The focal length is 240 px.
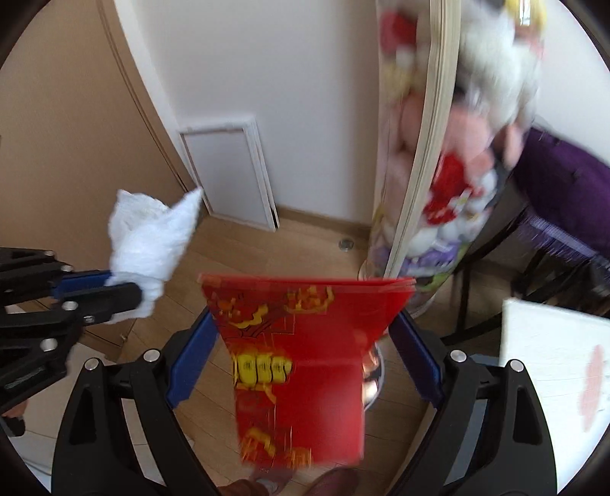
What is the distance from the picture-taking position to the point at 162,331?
2.623 ft

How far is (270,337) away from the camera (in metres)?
0.11

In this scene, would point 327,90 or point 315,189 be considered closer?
point 327,90

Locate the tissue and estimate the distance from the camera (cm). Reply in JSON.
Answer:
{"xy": [149, 237], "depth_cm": 10.9}

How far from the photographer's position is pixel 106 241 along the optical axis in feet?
2.14

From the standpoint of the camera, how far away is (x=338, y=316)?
3.95 inches

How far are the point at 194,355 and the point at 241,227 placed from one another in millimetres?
1024

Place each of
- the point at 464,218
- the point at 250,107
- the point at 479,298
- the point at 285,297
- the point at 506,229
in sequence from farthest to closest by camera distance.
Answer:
the point at 479,298 > the point at 250,107 > the point at 506,229 > the point at 464,218 > the point at 285,297

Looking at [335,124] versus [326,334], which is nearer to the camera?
[326,334]

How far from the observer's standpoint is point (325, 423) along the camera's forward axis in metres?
0.11

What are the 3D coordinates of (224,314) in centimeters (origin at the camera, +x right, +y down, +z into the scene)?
(-3.5, 3.1, 9.7)

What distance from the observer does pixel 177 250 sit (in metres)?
0.12

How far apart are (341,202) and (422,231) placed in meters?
0.46

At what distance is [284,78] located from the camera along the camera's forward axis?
518 mm

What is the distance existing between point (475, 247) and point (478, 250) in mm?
31

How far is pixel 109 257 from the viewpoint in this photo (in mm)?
681

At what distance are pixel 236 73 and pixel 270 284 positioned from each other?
72.4cm

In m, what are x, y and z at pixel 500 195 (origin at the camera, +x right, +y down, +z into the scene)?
(0.358, -0.091, 0.310)

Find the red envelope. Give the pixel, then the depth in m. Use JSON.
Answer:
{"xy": [300, 343], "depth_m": 0.115}
